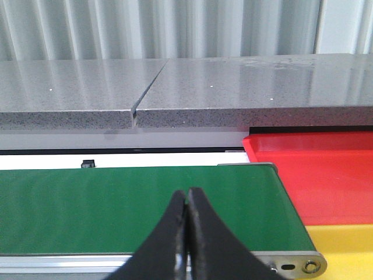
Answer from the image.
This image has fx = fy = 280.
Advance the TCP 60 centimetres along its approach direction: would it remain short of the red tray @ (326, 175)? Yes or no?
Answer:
no
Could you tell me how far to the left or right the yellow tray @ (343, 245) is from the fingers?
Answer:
17.2 centimetres to the right
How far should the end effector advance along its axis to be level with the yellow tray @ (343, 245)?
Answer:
15.1 centimetres
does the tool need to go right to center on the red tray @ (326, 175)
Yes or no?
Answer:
yes
